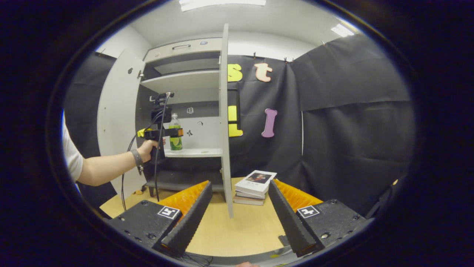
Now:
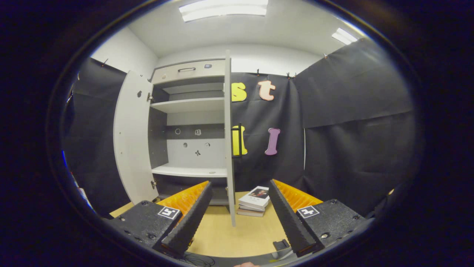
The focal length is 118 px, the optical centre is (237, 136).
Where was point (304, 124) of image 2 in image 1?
[301, 107]
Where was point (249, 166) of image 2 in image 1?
[245, 148]
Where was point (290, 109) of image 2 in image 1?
[288, 91]
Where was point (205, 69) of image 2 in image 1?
[201, 45]
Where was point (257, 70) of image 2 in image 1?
[254, 53]
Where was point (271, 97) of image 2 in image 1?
[268, 78]
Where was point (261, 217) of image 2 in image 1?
[261, 205]
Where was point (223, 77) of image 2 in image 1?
[219, 52]
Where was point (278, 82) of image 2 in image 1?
[275, 66]
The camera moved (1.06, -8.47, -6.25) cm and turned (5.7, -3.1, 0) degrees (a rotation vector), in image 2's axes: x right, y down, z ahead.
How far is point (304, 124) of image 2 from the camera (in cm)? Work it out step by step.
Match in image 1: (301, 107)
Lens distortion: too large to triangulate
Depth by eye ~ 108.2 cm
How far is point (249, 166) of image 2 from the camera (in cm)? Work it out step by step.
Match in image 1: (245, 148)
Lens distortion: too large to triangulate
Depth by eye ~ 109.8 cm
